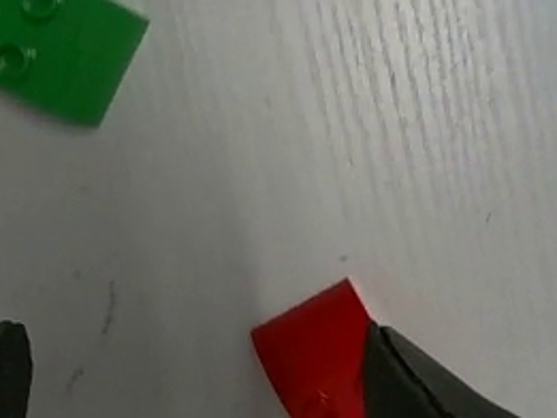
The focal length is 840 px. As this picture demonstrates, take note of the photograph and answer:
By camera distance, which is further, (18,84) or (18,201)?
(18,201)

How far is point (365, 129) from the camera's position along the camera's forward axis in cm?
22.8

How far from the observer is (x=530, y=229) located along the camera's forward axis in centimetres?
23.6

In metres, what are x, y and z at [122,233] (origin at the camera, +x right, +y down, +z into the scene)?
(-0.043, 0.007, 0.229)

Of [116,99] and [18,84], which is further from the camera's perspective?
[116,99]

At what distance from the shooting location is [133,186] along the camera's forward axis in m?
0.227

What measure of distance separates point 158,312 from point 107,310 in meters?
0.014

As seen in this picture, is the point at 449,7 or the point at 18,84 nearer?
the point at 18,84

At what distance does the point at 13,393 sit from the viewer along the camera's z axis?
0.457 ft

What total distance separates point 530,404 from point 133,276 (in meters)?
0.121

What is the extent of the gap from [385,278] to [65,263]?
8.9cm

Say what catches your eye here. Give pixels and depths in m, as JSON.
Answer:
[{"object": "red lego", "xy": [321, 393], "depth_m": 0.221}, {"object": "green lego", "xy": [33, 24], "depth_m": 0.201}]

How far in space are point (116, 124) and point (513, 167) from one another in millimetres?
108

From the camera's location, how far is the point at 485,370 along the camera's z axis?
24.2 cm

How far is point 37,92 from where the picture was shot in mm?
204

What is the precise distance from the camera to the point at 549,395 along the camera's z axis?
0.244 m

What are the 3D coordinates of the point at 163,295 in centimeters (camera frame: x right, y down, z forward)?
(-3.3, 2.4, 23.3)

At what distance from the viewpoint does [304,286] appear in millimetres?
235
